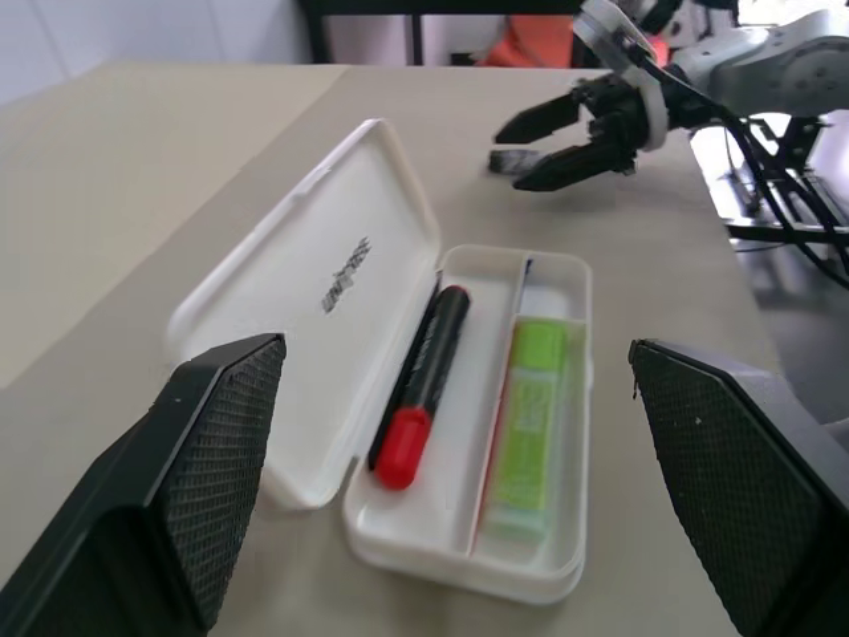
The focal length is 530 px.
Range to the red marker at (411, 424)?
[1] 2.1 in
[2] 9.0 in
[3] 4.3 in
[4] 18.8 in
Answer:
2
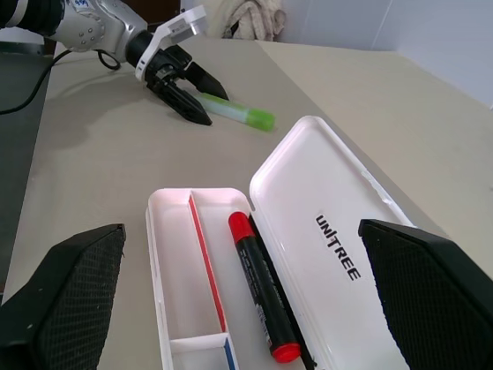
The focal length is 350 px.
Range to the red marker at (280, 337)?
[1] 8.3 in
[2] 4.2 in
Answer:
1
